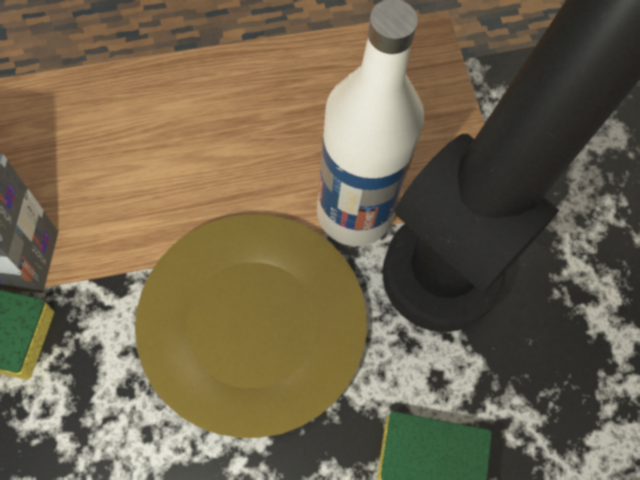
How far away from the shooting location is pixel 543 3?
5.586ft

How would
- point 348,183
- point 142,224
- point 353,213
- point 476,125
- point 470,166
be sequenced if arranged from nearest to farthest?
point 470,166
point 348,183
point 353,213
point 142,224
point 476,125

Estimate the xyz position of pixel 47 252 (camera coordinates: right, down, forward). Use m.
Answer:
(-0.253, 0.012, 0.731)

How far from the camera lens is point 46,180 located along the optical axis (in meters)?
0.78

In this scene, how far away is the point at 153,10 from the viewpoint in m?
1.66

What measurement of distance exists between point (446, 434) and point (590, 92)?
0.33 meters

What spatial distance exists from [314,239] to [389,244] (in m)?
0.07

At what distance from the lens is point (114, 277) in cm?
74.1

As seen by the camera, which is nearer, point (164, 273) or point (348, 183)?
point (348, 183)

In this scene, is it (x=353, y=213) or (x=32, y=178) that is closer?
(x=353, y=213)

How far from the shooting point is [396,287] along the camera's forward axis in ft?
2.34

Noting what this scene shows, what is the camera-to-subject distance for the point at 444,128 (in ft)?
2.67

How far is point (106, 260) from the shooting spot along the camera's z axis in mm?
747

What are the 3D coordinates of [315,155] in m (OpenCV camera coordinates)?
(-0.005, -0.086, 0.797)

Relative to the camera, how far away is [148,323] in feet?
2.34

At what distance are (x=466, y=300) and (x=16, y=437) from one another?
0.41 meters

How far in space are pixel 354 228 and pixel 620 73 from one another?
30.9 centimetres

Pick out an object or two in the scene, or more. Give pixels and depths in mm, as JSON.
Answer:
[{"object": "bottle", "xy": [371, 133], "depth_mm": 575}]
